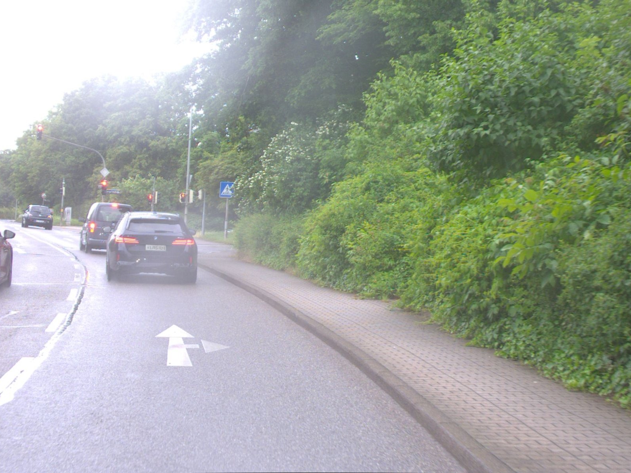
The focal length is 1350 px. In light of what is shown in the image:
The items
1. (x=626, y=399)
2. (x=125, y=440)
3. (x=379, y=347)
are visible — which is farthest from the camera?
(x=379, y=347)

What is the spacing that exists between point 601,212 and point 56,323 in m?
7.90

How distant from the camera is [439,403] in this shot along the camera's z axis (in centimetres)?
1018

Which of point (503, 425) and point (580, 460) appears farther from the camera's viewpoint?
point (503, 425)

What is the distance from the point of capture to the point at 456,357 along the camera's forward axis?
1360 cm

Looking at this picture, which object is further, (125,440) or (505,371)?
(505,371)

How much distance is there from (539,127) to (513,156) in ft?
2.66

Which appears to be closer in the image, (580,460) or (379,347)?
(580,460)

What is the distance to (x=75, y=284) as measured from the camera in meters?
25.8

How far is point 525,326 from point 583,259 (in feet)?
9.16

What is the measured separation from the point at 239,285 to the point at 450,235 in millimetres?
10682

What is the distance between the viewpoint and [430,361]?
43.2 ft

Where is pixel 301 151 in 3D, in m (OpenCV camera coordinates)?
(-0.42, -2.44, 39.01)

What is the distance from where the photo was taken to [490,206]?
15358mm

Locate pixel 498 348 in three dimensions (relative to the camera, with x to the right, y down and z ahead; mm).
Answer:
(1982, 1204, 14642)

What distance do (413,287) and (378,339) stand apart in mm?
8192

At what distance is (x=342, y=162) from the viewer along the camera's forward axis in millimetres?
38030

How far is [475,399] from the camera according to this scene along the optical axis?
1054cm

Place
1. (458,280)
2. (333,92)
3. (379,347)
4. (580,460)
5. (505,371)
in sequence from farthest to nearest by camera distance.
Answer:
(333,92)
(458,280)
(379,347)
(505,371)
(580,460)

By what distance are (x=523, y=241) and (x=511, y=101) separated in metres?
3.15

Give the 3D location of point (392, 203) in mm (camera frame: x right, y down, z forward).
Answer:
(1469, -615, 25823)

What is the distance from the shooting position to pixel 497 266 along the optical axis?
15.0m

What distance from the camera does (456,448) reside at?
8.70 m
